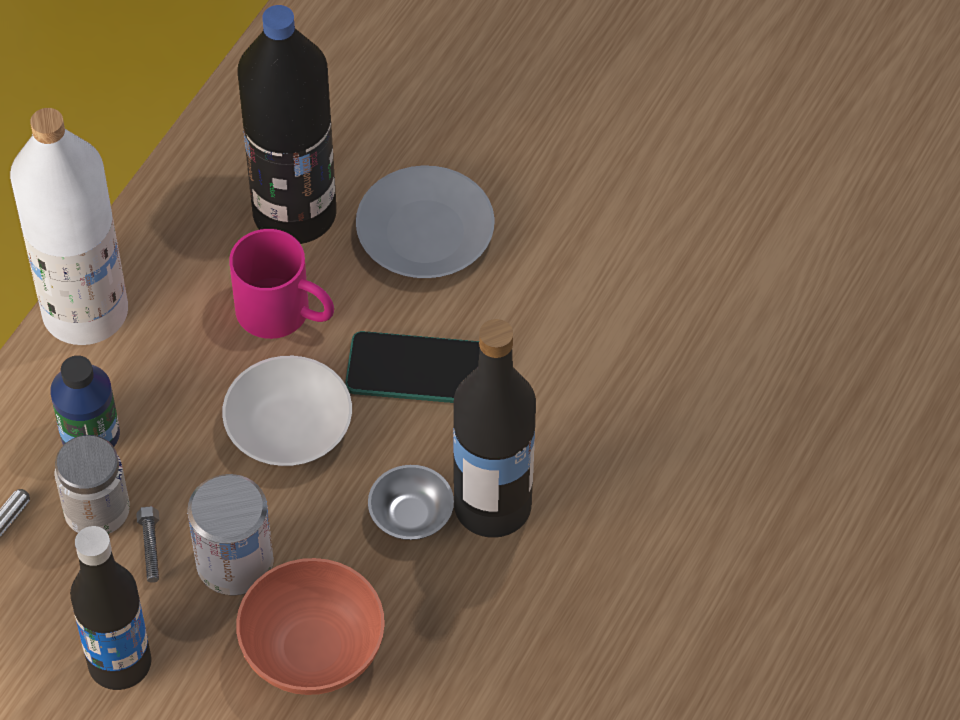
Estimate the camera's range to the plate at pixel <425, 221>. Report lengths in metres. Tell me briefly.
Maybe 2.88 meters.
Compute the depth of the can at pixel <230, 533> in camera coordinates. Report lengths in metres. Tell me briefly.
2.55 meters or so.
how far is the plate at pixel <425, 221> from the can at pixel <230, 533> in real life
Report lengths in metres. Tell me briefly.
roughly 0.48 meters
